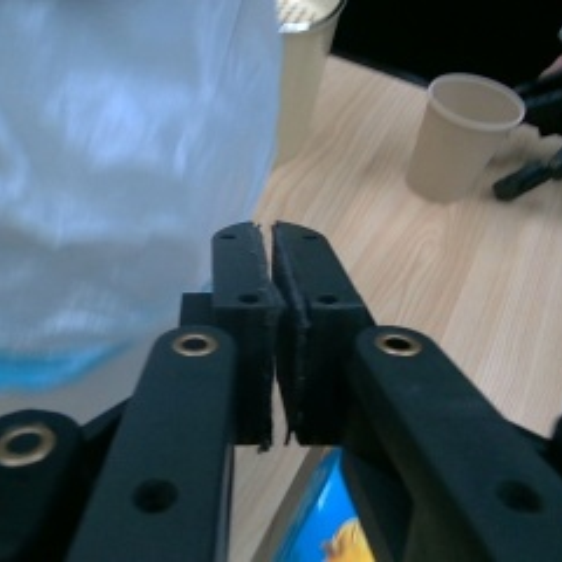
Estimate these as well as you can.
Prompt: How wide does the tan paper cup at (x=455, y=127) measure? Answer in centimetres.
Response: About 5.9 cm across.

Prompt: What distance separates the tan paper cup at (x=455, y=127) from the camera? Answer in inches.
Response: I'd estimate 14.8 in.

